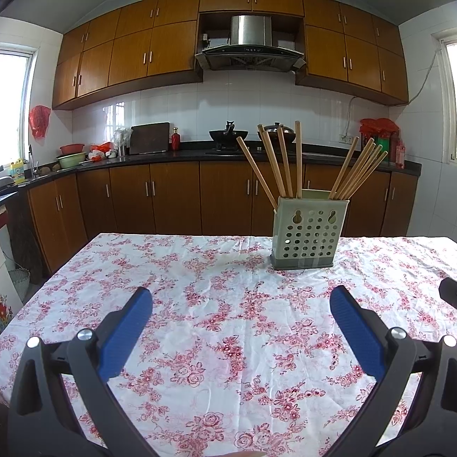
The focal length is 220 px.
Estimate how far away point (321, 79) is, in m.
1.369
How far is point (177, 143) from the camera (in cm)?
175.4
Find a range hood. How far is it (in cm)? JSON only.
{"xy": [252, 50], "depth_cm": 117.3}
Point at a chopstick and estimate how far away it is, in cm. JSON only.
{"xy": [242, 146], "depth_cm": 28.2}
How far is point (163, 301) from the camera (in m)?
0.295
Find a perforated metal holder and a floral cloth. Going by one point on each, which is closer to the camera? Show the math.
Perforated metal holder: at (308, 224), depth ≈ 35.5 cm
Floral cloth: at (242, 359), depth ≈ 21.3 cm
Compare the depths: 21.3 < 35.5
Closer to the camera: floral cloth
